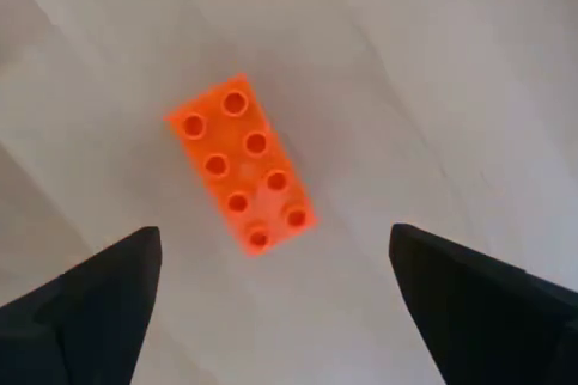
The Euclidean distance from the gripper fingertips to the red-orange block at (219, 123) is 4 cm.
